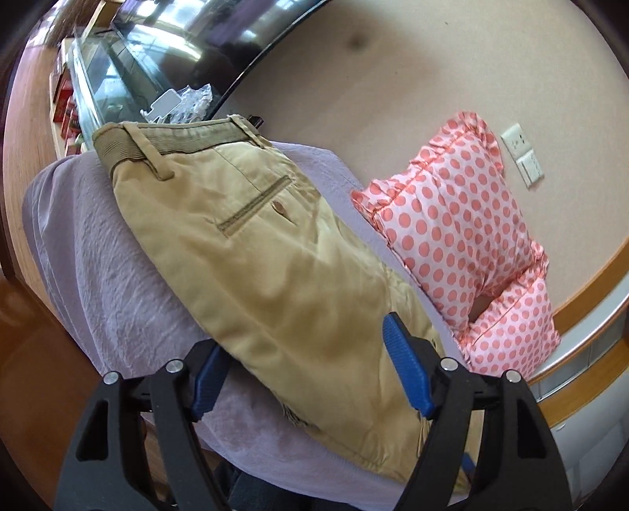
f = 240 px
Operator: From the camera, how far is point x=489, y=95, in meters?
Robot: 0.426 meters
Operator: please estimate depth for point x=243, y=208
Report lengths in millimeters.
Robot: 151 millimeters
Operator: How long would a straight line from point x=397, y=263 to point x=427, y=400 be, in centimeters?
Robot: 41.2 centimeters
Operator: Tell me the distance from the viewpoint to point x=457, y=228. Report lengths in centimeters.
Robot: 47.8 centimeters
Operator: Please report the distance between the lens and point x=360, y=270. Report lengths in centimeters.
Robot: 21.5 centimeters
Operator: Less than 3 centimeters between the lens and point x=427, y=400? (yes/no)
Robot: no
